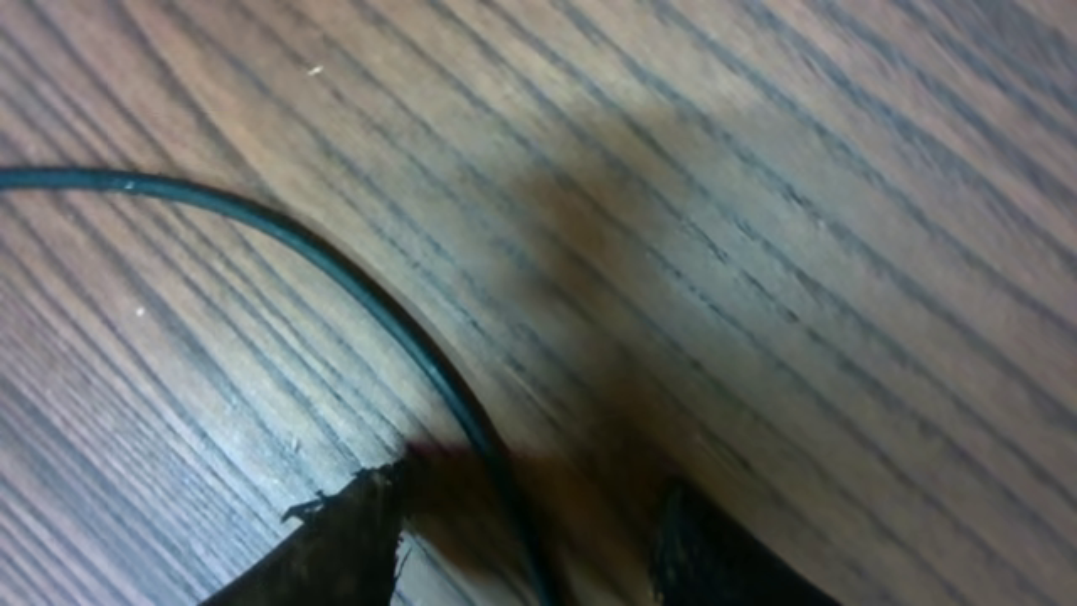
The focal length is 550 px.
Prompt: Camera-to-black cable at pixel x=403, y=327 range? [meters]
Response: 0.099 meters.

